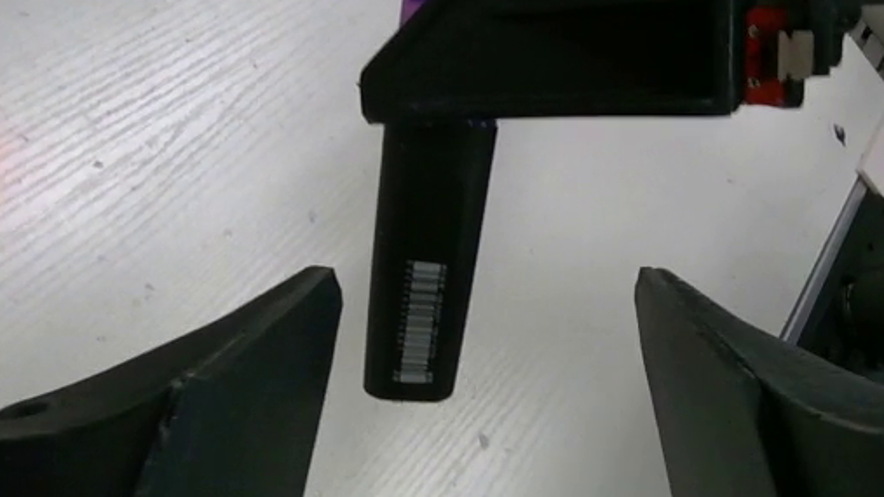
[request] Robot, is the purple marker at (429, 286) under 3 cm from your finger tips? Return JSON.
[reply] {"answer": true}
